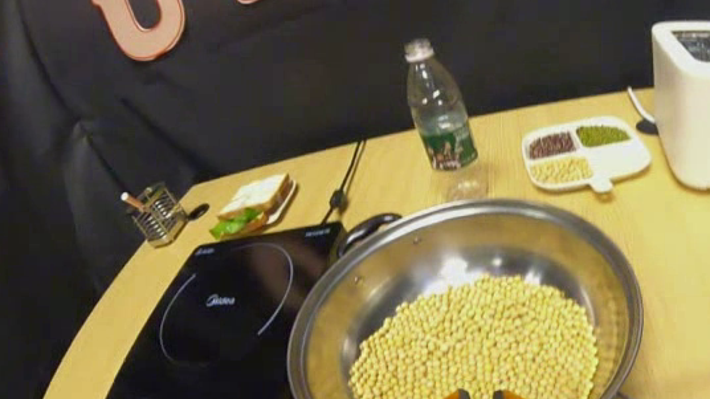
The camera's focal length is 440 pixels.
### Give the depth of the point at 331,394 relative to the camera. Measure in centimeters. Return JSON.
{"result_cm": 26}

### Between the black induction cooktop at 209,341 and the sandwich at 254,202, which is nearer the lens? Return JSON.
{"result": "black induction cooktop"}

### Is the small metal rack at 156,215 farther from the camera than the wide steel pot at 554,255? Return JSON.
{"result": true}

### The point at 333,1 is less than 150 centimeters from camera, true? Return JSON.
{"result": true}

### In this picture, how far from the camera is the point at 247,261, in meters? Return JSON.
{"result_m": 0.43}

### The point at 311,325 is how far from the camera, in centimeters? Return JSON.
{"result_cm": 29}

